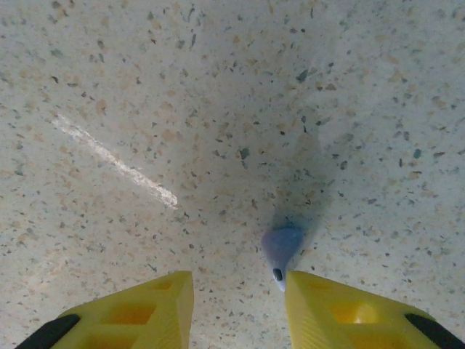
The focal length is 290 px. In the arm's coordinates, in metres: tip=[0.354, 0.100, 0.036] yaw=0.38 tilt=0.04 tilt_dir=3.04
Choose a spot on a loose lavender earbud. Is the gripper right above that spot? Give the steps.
Loose lavender earbud: pixel (281, 249)
Going straight down, the gripper lands at: (239, 236)
Gap right in the image: about 0.015 m
Gap up in the image: about 0.000 m
Image right, in the arm's axes = (cos(yaw), sin(yaw)) = (cos(0.38), sin(0.38)) = (0.929, 0.371)
Image up, in the arm's axes = (-sin(yaw), cos(yaw)) = (-0.371, 0.929)
Move = gap right * image right + gap up * image up = 0.015 * (0.929, 0.371) + 0.000 * (-0.371, 0.929) = (0.014, 0.006) m
Goal = tip + move = (0.354, 0.100) + (0.014, 0.006) = (0.368, 0.106) m
Distance to move = sqrt(0.014^2 + 0.006^2) = 0.015 m
Lined up (within 0.02 m)? 0.015 < 0.02, so yes
